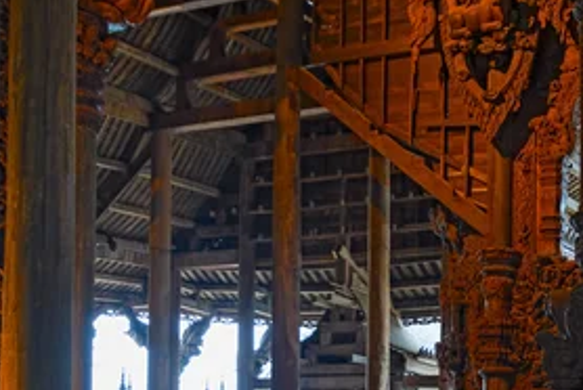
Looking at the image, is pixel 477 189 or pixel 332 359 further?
pixel 332 359

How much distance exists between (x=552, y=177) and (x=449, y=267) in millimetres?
1992

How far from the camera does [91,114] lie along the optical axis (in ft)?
42.4

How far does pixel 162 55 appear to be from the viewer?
25.3m

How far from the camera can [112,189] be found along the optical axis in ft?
91.8

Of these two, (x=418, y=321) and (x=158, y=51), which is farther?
(x=418, y=321)

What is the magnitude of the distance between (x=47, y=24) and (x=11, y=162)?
34.7 inches

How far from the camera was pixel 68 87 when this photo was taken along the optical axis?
8.56 metres

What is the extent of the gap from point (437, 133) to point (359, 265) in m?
11.8

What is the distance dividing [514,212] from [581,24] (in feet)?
29.8

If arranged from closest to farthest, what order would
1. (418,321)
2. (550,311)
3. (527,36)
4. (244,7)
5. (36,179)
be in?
1. (550,311)
2. (36,179)
3. (527,36)
4. (244,7)
5. (418,321)

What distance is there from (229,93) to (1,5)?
18.5m

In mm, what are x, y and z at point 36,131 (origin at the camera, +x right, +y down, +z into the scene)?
(-1529, -382, 8384)

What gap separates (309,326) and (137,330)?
4106 millimetres

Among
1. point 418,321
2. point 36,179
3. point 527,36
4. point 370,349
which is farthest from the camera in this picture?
point 418,321

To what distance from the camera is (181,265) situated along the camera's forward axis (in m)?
29.5

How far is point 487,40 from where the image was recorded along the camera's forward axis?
1570 centimetres

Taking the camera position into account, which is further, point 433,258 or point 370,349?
point 433,258

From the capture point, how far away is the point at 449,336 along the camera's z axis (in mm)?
16759

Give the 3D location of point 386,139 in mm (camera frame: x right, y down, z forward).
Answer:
(1162, -676, 16602)

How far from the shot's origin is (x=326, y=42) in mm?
17593

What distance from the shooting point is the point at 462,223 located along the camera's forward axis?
16797mm

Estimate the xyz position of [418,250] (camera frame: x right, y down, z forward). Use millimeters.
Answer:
(2591, 1134, 27767)
